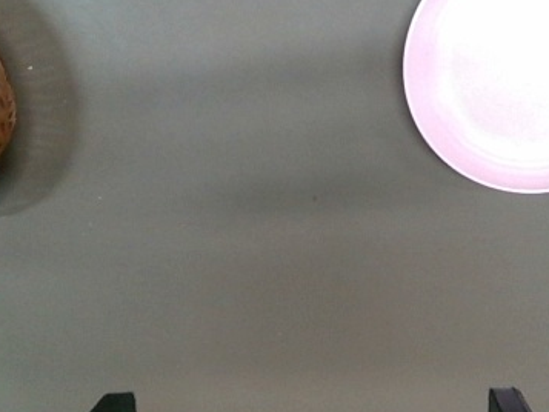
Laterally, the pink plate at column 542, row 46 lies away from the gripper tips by 15.8 cm to the right.
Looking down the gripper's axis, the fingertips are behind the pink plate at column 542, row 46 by 30.6 cm.
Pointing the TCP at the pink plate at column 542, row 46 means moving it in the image up.
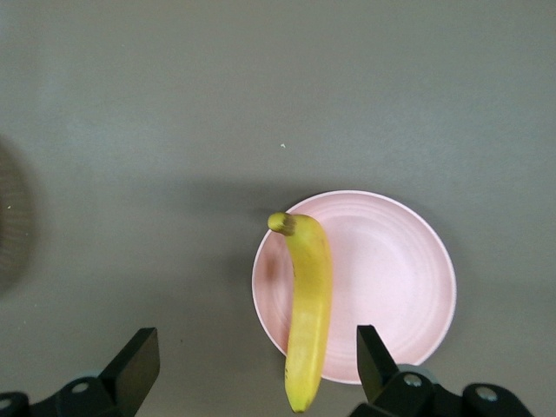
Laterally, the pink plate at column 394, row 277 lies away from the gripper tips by 12.8 cm to the right.
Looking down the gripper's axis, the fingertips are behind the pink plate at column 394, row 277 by 17.1 cm.
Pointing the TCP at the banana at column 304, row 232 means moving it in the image up.
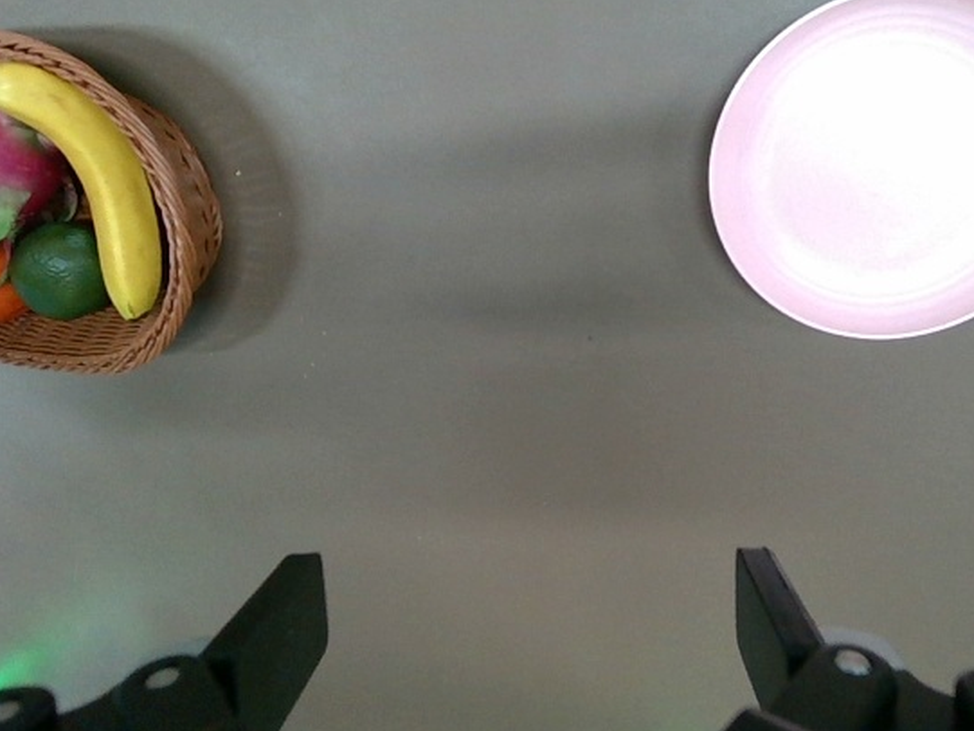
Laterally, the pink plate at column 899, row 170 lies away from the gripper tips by 19.9 cm to the right.
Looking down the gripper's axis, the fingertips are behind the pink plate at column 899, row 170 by 25.0 cm.
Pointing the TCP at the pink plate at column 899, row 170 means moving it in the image up.
